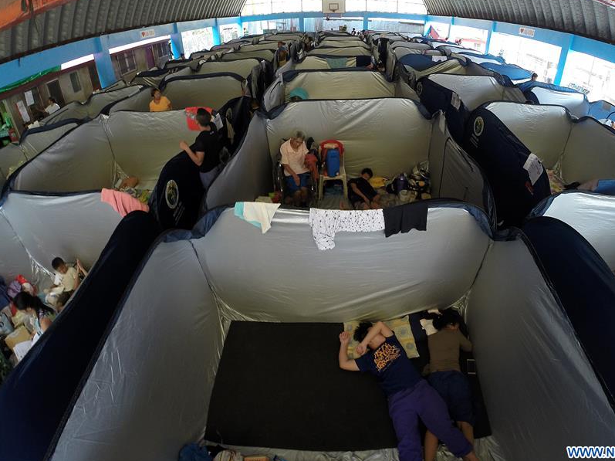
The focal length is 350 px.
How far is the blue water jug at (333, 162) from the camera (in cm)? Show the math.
Edge pixels: (333, 148), (333, 177)
Physical span ≈ 38.5 cm
Span in pixels = 177 − 148 = 29 px
Depth = focal length × physical span ÷ span in pixels = 350 × 38.5 ÷ 29 = 464.7 cm
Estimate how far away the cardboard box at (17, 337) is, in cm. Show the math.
Edge pixels: (5, 343), (29, 330)
Physical span ≈ 22.3 cm
Span in pixels = √((29 − 5)² + (343 − 330)²) = 27 px
Depth = focal length × physical span ÷ span in pixels = 350 × 22.3 ÷ 27 = 289.1 cm
